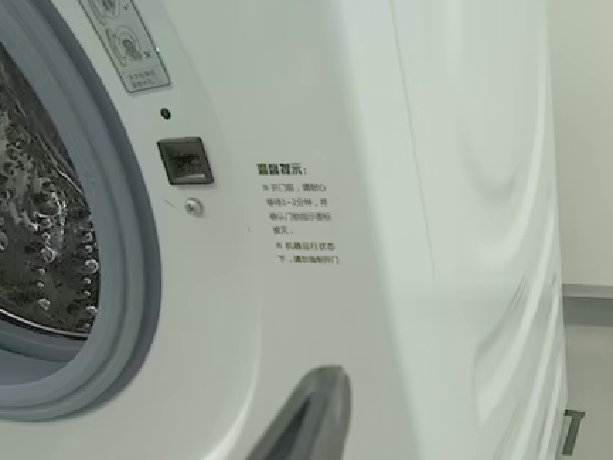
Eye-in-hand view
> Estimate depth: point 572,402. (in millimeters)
845 mm
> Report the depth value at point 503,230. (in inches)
19.8 in
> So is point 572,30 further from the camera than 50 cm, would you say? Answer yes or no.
yes
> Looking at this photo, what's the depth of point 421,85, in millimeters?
346 mm
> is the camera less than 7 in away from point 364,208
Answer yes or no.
no
